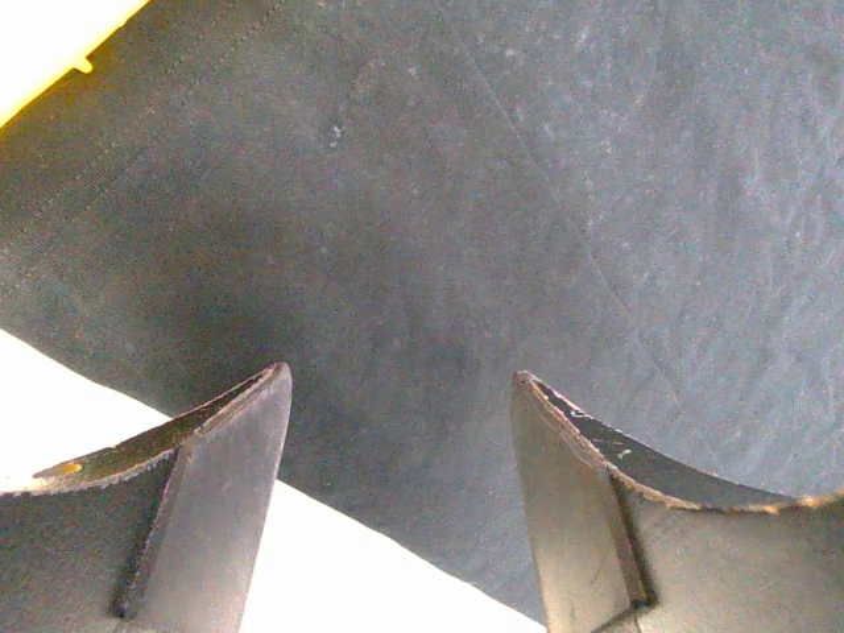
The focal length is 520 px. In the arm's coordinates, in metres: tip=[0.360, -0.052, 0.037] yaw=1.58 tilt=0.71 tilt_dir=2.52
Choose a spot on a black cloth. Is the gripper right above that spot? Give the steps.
Black cloth: at (503, 198)
Where the gripper would land: (371, 354)
Gap right in the image ≈ 0.046 m
Gap up in the image ≈ 0.049 m
Image right, in the arm's axes = (cos(yaw), sin(yaw)) = (cos(1.58), sin(1.58)) = (-0.009, 1.000)
Image up, in the arm's axes = (-sin(yaw), cos(yaw)) = (-1.000, -0.009)
Move = gap right × image right + gap up × image up = 0.046 × (-0.009, 1.000) + 0.049 × (-1.000, -0.009) = (-0.049, 0.046) m
Goal = tip + move = (0.360, -0.052) + (-0.049, 0.046) = (0.311, -0.006) m
Distance to move = √((-0.049)² + 0.046²) = 0.067 m
Lined up (within 0.02 m)? 0.067 ≥ 0.02, so no
